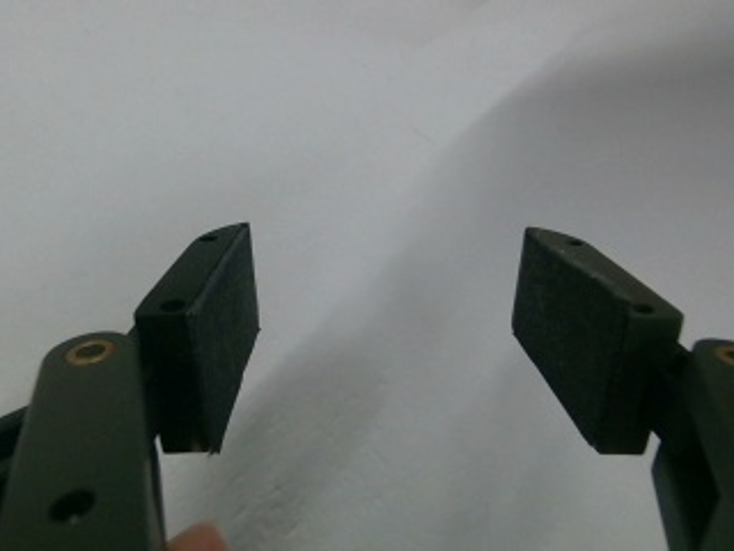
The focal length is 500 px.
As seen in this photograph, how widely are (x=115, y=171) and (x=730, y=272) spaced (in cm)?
20.5

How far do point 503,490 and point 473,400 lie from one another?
2.3 cm

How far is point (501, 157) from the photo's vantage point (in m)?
0.181

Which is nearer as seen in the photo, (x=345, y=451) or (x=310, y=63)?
(x=345, y=451)

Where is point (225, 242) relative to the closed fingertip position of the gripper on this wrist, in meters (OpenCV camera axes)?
(-0.028, -0.002, -0.015)

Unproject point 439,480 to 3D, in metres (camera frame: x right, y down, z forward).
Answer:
(0.018, 0.050, 0.122)

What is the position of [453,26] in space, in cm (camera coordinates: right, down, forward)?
(3.8, -10.9, 21.9)

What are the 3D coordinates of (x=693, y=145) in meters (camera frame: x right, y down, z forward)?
(0.127, -0.050, 0.196)

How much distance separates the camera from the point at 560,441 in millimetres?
129

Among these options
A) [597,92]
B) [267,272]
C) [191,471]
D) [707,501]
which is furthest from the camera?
[597,92]

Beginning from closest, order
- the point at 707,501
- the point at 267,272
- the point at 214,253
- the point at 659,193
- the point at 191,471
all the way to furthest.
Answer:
the point at 707,501, the point at 214,253, the point at 191,471, the point at 267,272, the point at 659,193

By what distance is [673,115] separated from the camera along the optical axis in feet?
0.666

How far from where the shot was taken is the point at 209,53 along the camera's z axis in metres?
0.194

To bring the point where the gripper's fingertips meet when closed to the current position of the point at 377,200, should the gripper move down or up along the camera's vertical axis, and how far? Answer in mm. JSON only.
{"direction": "up", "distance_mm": 20}

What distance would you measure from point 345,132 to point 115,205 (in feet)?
0.266

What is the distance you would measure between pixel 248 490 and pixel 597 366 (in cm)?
8.2

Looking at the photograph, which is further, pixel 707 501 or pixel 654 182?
pixel 654 182

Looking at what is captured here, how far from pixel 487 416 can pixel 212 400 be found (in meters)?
0.079

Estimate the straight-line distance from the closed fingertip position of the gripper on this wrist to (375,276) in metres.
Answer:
0.042

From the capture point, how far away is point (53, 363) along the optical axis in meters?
0.067

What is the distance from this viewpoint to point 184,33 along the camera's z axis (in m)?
0.199

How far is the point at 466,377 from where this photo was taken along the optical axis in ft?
0.446

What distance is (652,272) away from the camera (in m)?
0.162

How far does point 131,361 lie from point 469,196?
0.419ft

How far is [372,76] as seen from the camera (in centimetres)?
19.7

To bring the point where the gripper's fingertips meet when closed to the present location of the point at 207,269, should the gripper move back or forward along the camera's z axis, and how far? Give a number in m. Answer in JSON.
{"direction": "back", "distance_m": 0.025}

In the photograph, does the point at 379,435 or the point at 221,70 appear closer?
the point at 379,435
